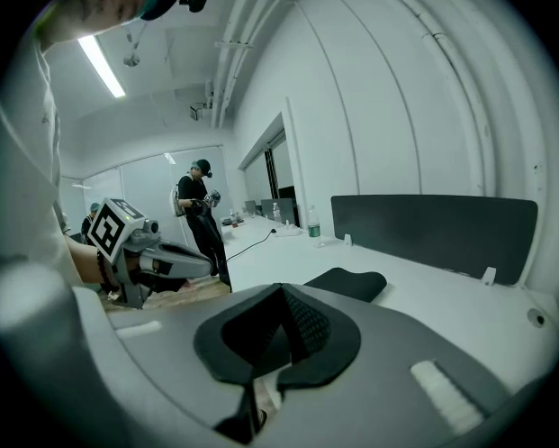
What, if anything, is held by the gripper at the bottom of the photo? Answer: The gripper does not appear to be holding anything.
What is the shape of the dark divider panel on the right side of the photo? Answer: Rectangular with rounded corners
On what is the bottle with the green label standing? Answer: The bottle is standing on the white table.
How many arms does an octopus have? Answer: An octopus has eight arms.
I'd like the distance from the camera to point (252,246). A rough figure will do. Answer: 892 mm
